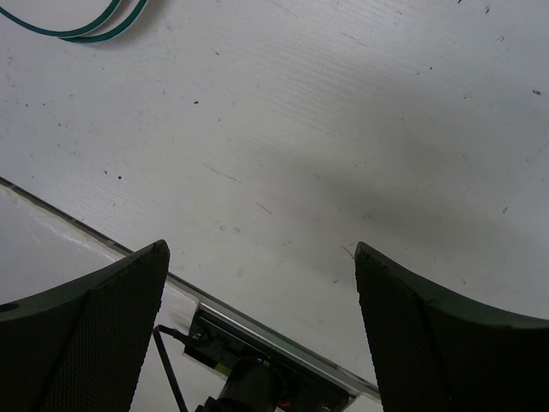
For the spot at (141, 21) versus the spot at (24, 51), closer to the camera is the spot at (141, 21).
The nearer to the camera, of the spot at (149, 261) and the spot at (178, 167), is the spot at (149, 261).
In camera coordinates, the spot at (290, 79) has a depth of 22.4 centimetres.
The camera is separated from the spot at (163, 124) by 28.2 centimetres.
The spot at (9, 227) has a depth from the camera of 46.0 centimetres.
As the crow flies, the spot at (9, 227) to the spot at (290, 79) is 45.9 centimetres.
